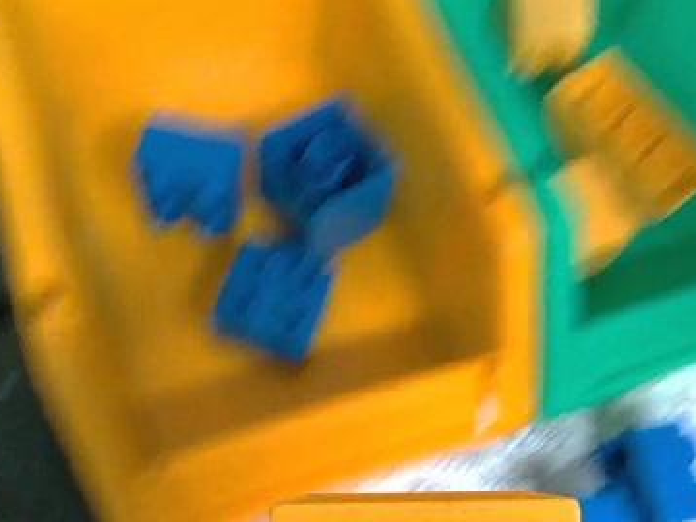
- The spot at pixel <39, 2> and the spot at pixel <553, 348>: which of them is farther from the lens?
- the spot at pixel <39, 2>
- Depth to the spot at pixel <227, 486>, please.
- 0.194 metres
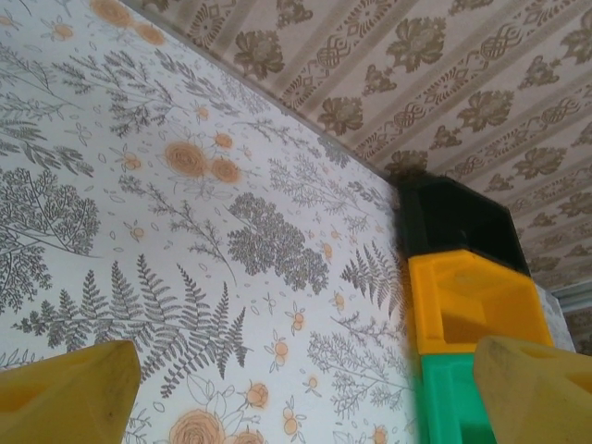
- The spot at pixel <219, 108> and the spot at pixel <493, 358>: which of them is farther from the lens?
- the spot at pixel <219, 108>
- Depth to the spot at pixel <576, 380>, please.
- 0.069 metres
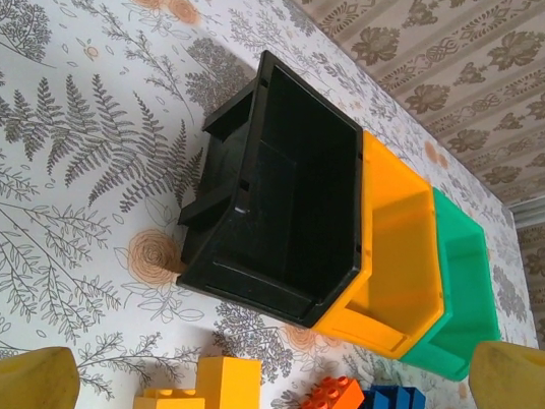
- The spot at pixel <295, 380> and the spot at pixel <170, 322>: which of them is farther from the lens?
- the spot at pixel <295, 380>
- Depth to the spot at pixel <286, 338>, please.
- 0.331 metres
